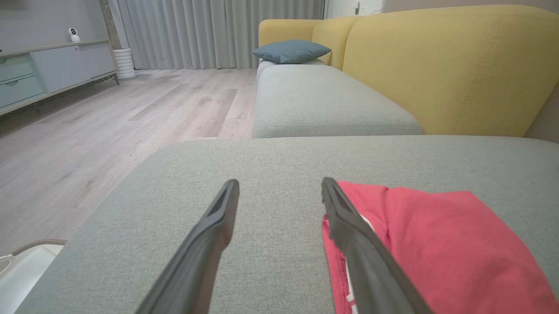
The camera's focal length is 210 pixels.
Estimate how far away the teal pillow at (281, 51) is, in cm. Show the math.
Physical size: about 64.6 cm
Endpoints: (253, 51), (330, 51)
Apparent size = 330 - 253 = 77 px
Depth = focal length * physical size / apparent size = 210 * 64.6 / 77 = 176.2 cm
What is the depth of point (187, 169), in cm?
39.0
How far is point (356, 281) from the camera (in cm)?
6.9
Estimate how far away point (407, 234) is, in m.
0.217
